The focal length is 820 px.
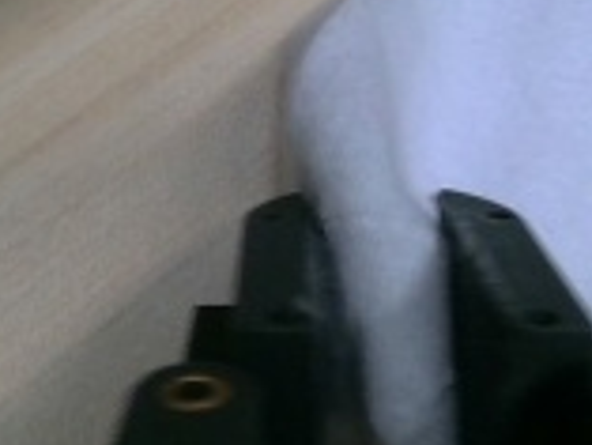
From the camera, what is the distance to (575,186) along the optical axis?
107 mm

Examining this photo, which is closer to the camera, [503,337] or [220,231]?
[503,337]

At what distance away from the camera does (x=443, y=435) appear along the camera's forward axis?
0.082 m

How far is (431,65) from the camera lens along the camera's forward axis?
0.111 meters

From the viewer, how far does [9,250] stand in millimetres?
115

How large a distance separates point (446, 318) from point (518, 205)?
25mm

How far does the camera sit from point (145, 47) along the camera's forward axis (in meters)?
0.130

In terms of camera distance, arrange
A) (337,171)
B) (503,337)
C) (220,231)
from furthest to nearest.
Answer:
(220,231), (337,171), (503,337)

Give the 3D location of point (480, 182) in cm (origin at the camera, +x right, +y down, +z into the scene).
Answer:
(2.3, -0.5, 10.3)

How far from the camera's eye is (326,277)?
0.296 feet

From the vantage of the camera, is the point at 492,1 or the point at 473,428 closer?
the point at 473,428

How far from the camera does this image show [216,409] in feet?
0.215

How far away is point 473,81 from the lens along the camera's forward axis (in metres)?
0.112

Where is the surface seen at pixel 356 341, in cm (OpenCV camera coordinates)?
(0.6, 1.2, 8.6)

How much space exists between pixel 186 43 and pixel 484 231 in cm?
6.6

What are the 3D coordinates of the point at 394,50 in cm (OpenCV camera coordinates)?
(1.3, -2.3, 10.9)

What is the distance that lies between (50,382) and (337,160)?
4.9 centimetres

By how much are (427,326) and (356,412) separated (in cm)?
1.2

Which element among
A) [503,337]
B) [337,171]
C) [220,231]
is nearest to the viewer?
[503,337]

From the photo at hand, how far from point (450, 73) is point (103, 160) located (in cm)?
5.2

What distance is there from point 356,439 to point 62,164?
0.205 ft

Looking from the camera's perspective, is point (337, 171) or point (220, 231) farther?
point (220, 231)

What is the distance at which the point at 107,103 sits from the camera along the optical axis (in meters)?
0.126
